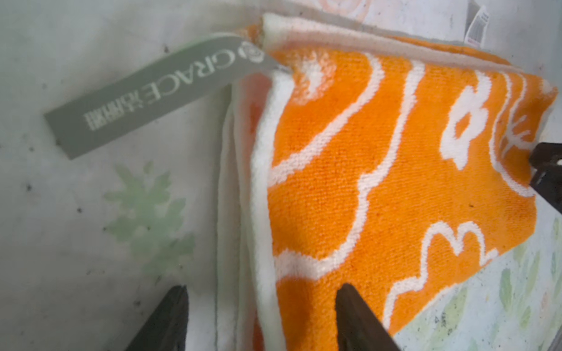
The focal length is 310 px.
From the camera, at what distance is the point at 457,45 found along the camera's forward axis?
0.619 ft

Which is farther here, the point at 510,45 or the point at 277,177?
the point at 510,45

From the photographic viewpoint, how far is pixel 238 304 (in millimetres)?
108

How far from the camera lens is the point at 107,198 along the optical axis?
8.2cm

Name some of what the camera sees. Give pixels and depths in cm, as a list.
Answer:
- grey label [158,94]: 7.2 cm

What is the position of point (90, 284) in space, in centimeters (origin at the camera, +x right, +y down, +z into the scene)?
(-5.2, 2.7, 8.4)

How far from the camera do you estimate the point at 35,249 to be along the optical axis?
0.244 feet

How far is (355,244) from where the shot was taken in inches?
4.83

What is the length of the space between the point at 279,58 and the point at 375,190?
6.9 centimetres

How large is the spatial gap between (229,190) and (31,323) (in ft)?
0.197

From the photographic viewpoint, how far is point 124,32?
0.248ft

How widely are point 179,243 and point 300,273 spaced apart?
4.0 cm

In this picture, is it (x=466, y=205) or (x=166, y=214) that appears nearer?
(x=166, y=214)

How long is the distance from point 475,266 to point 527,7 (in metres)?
0.211

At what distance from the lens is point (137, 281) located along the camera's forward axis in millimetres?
92

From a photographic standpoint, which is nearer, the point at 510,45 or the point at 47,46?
the point at 47,46

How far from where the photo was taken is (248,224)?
0.304 feet

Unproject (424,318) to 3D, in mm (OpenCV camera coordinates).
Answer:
(90, 83, 214)
